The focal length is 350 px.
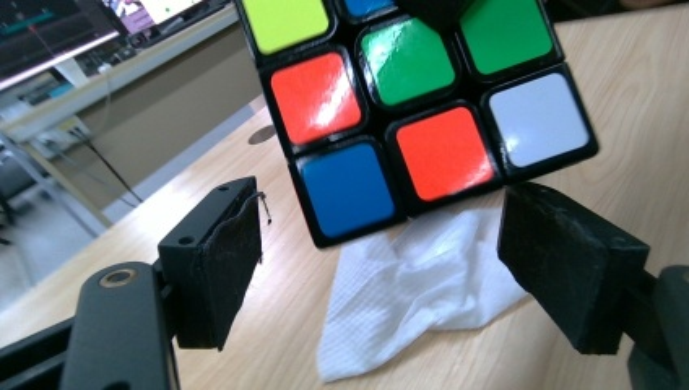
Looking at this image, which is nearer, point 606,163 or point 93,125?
point 606,163

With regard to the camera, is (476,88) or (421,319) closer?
(476,88)

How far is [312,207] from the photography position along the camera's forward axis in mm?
102

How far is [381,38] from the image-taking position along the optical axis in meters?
0.097

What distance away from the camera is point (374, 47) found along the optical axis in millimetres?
98

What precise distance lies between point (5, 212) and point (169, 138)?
2.498 meters

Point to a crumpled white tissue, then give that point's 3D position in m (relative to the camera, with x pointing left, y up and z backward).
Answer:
(415,293), at (-0.042, -0.058, -0.208)

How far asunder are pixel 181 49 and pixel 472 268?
1.642 meters

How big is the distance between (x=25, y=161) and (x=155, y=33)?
0.859 m

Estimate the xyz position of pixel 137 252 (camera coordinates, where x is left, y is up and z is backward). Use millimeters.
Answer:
(219, -61, -371)

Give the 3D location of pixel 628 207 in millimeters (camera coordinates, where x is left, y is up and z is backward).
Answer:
(-163, -7, -201)

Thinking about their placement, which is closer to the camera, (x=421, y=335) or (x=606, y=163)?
(x=421, y=335)

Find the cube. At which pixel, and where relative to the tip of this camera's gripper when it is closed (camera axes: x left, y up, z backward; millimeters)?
(407, 98), offset (-8, 29, 13)

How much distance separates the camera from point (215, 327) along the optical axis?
0.238 ft

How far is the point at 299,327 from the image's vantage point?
22.1 centimetres

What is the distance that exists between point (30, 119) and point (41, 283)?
3.725 ft

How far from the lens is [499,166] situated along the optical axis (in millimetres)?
98

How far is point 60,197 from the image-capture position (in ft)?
4.748

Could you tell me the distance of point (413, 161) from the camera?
10.0 centimetres
